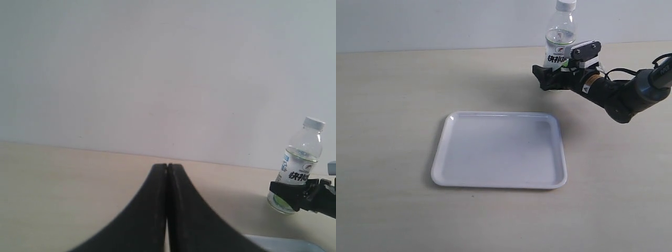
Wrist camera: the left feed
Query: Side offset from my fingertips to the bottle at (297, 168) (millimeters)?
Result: 240 millimeters right
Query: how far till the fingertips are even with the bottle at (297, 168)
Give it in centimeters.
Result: About 31.8 centimeters
